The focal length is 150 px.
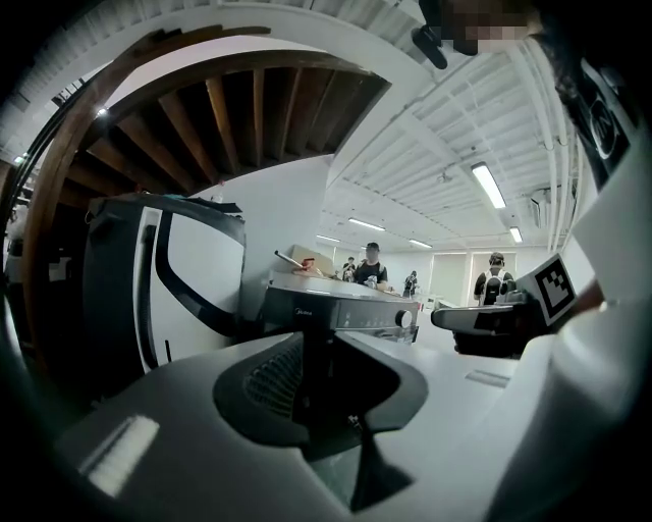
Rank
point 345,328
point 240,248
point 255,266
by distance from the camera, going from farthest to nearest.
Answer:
point 255,266 > point 240,248 > point 345,328

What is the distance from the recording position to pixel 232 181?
1519 mm

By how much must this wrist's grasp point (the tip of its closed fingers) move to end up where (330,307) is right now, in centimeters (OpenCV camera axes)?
(1.5, 8.1, 31.2)

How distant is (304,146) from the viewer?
1.588m

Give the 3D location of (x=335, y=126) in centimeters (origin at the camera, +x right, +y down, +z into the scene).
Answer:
(15.5, -157.0, 148.7)

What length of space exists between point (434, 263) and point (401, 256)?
1397 mm

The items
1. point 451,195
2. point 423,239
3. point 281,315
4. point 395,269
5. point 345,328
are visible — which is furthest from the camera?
point 395,269

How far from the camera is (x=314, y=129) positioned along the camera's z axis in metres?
1.447

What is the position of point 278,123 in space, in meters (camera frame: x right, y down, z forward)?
(-0.396, -1.228, 1.098)

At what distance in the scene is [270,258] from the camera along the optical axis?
1.792 metres

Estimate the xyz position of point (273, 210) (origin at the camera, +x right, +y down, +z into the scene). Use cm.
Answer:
(-58.7, -59.0, 175.5)

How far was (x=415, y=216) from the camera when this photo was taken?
369.7 cm

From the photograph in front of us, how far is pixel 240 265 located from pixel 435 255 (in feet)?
23.088

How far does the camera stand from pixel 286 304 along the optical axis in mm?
390

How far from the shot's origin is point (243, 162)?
1483 mm

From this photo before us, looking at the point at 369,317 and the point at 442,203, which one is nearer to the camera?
the point at 369,317

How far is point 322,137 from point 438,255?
6239mm

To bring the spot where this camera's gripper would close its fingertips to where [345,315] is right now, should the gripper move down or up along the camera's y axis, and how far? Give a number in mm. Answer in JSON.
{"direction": "down", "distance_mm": 112}

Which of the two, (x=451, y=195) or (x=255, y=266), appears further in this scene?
(x=451, y=195)

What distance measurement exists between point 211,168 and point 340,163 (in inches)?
65.38

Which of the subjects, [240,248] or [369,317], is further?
[240,248]

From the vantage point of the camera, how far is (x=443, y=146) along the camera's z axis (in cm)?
136.4

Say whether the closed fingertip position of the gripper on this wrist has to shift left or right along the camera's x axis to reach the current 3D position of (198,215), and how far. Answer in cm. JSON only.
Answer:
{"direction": "left", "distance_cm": 42.4}

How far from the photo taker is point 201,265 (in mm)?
435

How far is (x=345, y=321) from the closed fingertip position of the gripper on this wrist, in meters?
0.355

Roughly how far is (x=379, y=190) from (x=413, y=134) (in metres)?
1.755

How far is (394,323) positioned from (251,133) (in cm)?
167.7
